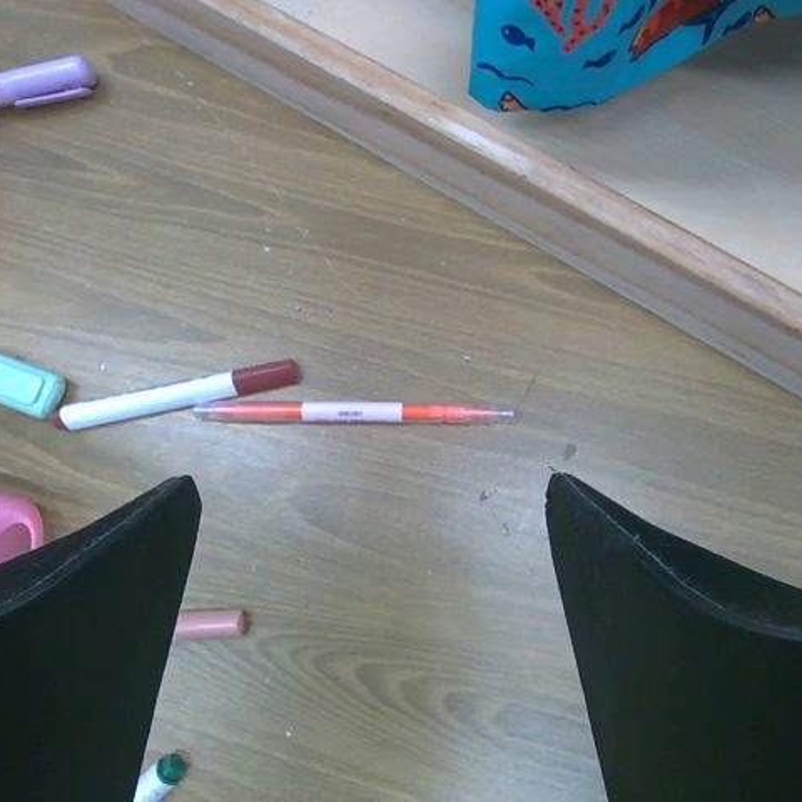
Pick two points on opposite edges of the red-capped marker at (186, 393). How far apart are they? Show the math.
Physical size ~ 13.0 cm
Endpoints: (51, 422), (299, 370)
Apparent size = sqrt((299 - 51)**2 + (422 - 370)**2) = 253 px
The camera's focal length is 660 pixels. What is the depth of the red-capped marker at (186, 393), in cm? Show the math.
Distance = focal length * physical size / apparent size = 660 * 13.0 / 253 = 33.9 cm
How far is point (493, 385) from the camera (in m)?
0.33
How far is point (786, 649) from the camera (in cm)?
5.8
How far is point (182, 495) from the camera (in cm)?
14.0
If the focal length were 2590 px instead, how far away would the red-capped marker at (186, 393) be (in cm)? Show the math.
Distance = focal length * physical size / apparent size = 2590 * 13.0 / 253 = 133.1 cm
